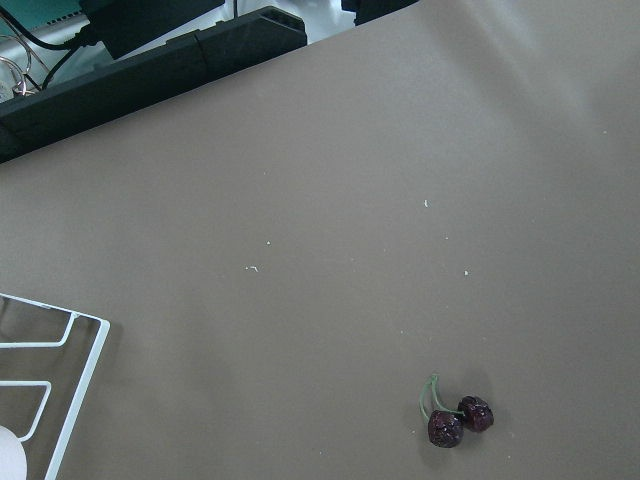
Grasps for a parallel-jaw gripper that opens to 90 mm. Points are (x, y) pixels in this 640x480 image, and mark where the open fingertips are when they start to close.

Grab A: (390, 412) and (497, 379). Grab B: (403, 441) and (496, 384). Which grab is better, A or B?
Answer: B

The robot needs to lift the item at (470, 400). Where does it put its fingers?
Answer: [[441, 392], [471, 451]]

